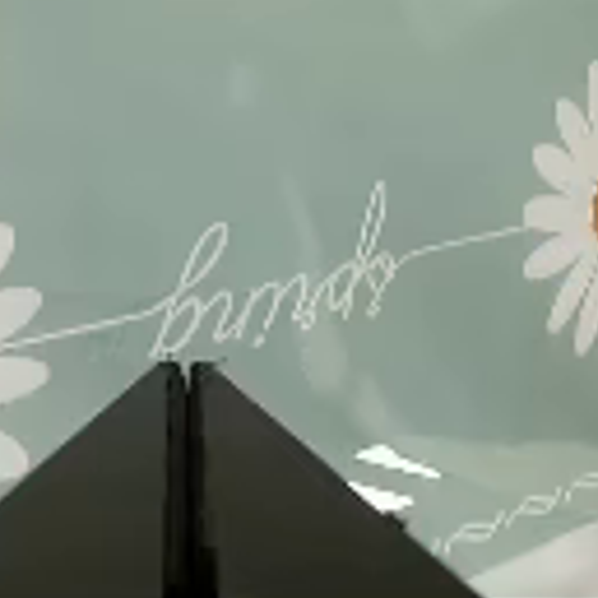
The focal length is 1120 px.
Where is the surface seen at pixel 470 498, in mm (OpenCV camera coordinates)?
(62, 73, 421)

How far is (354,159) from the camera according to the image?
0.353m

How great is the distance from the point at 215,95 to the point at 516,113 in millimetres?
131

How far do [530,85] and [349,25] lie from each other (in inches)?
3.51

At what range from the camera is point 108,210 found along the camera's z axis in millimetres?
299

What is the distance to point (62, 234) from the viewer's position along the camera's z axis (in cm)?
29.1

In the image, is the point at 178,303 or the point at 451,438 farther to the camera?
the point at 451,438

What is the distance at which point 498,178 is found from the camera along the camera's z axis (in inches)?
15.69

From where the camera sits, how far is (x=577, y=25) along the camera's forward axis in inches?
16.20

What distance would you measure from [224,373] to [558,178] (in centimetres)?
16.1

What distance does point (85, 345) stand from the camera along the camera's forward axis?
0.991ft

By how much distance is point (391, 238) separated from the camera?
370mm

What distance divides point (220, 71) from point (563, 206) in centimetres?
16.7

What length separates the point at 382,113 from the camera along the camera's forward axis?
35.7 centimetres

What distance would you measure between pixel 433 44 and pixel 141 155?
117 millimetres

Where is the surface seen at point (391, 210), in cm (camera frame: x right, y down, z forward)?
(3.0, -2.9, 36.8)

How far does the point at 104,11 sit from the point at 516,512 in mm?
258

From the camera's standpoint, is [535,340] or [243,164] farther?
[535,340]

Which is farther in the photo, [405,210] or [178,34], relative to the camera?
[405,210]

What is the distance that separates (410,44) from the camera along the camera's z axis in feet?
1.181

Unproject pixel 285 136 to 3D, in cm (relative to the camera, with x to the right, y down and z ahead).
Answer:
(-0.4, -4.9, 33.3)
